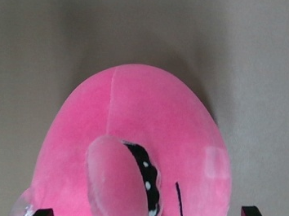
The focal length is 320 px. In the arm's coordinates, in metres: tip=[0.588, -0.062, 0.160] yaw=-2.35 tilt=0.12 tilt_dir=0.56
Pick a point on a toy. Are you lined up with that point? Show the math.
Toy: pixel (131, 170)
Going straight down, the gripper lands at: (148, 213)
Gap right in the picture ≈ -0.008 m
Gap up in the picture ≈ 0.023 m
Picture right, in the arm's axes = (cos(yaw), sin(yaw)) = (cos(-2.35), sin(-2.35)) = (-0.703, -0.711)
Picture up, in the arm's axes = (-sin(yaw), cos(yaw)) = (0.711, -0.703)
Move = gap right × picture right + gap up × picture up = -0.008 × (-0.703, -0.711) + 0.023 × (0.711, -0.703) = (0.022, -0.010) m
Target = tip + move = (0.588, -0.062) + (0.022, -0.010) = (0.610, -0.072) m
Distance to move = √(0.022² + (-0.010)²) = 0.024 m
Lined up (within 0.02 m)? 0.024 ≥ 0.02, so no
